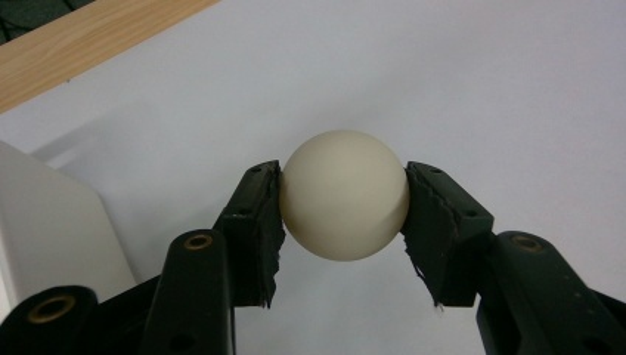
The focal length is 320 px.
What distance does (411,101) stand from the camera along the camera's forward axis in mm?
235

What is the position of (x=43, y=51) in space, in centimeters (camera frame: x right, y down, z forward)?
(-24.5, -11.5, 28.9)

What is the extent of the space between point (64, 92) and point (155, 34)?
91 mm

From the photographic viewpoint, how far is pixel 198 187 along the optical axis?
8.61 inches

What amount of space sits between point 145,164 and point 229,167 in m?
0.06

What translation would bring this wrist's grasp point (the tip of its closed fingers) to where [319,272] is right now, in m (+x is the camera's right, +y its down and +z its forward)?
(-0.006, 0.051, 0.084)

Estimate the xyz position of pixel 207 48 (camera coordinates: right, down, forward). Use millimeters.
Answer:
(-85, -104, 257)

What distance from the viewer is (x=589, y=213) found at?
205 millimetres

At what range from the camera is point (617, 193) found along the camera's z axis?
20.9cm

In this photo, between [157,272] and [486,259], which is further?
[157,272]

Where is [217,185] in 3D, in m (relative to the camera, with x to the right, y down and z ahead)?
(-0.065, 0.005, 0.219)

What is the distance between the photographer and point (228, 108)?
23.8cm

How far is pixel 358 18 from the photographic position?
262mm

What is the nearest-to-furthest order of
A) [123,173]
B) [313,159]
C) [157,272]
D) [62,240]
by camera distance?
[313,159] < [62,240] < [157,272] < [123,173]

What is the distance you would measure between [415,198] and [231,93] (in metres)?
0.19

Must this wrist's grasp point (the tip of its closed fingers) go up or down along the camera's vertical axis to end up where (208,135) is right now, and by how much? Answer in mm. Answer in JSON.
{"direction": "up", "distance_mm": 38}

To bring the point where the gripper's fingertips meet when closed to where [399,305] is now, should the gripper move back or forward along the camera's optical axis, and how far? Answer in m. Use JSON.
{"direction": "forward", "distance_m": 0.077}

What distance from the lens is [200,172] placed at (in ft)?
0.73

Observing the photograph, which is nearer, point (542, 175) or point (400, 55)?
point (542, 175)

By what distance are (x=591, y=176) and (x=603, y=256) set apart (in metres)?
0.05

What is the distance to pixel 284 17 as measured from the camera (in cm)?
26.5

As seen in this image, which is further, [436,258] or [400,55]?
[400,55]

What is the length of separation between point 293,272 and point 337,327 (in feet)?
0.13

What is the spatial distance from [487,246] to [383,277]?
0.13m

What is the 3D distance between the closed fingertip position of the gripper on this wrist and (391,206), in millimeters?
26

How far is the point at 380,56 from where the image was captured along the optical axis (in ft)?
0.82

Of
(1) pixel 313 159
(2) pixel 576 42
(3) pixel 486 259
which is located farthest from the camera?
(2) pixel 576 42
